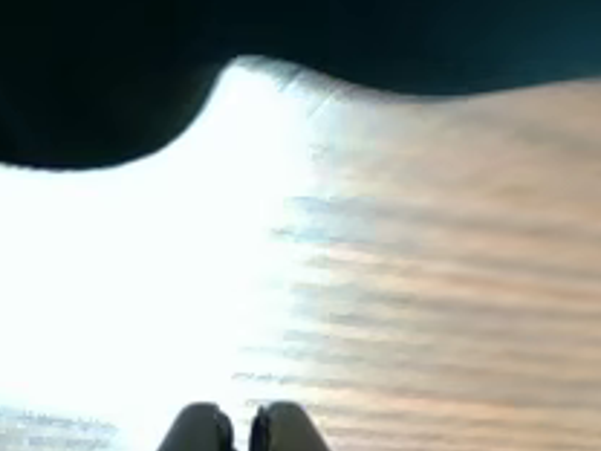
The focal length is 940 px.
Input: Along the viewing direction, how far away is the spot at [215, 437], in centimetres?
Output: 8.7 cm, roughly.
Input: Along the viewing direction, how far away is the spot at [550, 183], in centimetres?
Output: 16.8 cm, roughly.
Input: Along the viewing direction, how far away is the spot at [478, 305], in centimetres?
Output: 18.4 cm, roughly.
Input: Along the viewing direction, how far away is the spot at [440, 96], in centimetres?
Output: 15.1 cm, roughly.
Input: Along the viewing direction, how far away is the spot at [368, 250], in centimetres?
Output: 17.0 cm, roughly.
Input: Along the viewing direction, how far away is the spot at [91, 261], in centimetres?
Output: 16.0 cm, roughly.
